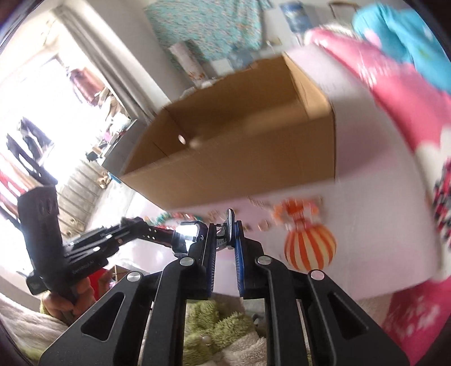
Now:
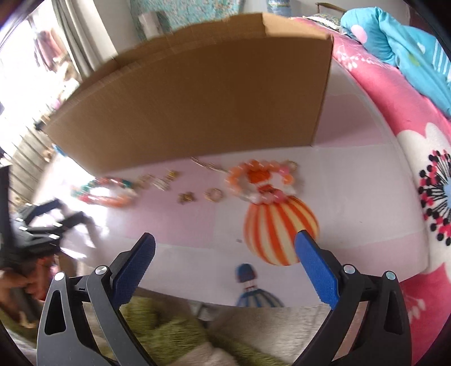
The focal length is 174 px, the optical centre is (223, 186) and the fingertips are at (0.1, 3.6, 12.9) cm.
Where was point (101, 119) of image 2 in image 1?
[177, 176]
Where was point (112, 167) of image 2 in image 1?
[183, 204]
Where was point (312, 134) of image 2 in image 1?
[333, 170]
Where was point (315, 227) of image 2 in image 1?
[334, 247]
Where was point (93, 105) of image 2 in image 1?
[170, 169]
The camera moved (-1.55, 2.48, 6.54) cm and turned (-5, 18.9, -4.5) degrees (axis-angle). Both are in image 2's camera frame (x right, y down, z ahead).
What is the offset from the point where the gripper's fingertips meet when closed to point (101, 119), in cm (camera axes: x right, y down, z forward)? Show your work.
Same point in image 1: (177, 176)
Lens distortion: too large to triangulate
Estimated depth ≈ 13.3 cm
Right of the camera ≈ -12.3 cm
Down from the camera ≈ -6.8 cm
From the fingertips = (right, down, depth) - fingertips = (-12.3, -6.8, 13.3) - (0.1, 3.6, 12.9) = (-12.4, -10.4, 0.4) cm
Would closing now pinch that exact spot? no
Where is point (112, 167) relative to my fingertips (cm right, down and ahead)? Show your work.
Same point in image 1: (183, 204)
Lens distortion: too large to triangulate
Estimated depth ≈ 20.8 cm
Right of the camera ≈ -15.7 cm
Down from the camera ≈ -2.8 cm
From the fingertips = (right, down, depth) - fingertips = (-15.7, -2.8, 20.8) - (0.1, 3.6, 12.9) = (-15.8, -6.4, 7.9) cm
Would closing now pinch that exact spot? no
